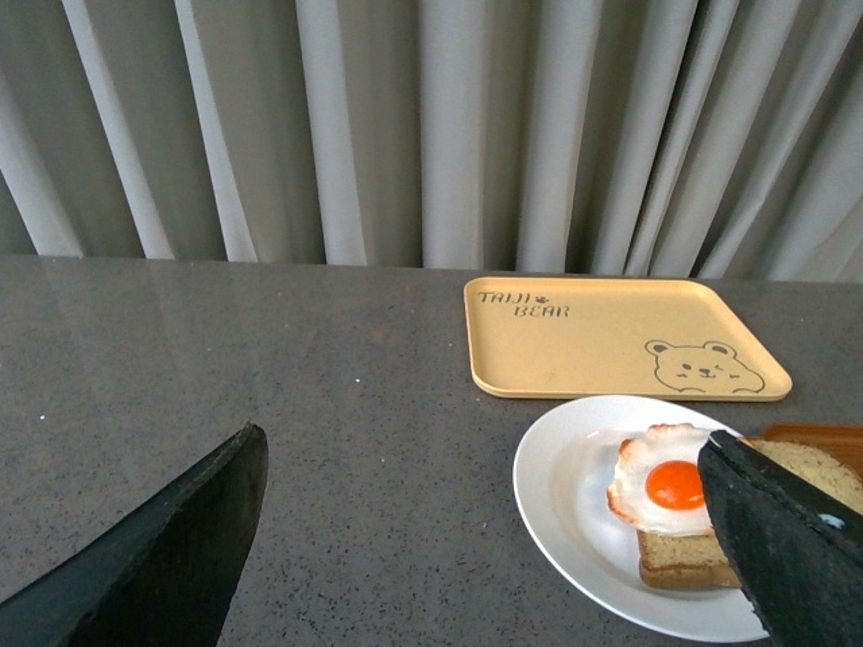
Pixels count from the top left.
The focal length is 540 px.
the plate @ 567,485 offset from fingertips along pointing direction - 20.6 centimetres.
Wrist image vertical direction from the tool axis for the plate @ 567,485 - Down.
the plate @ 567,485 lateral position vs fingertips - Right 9.1 centimetres.
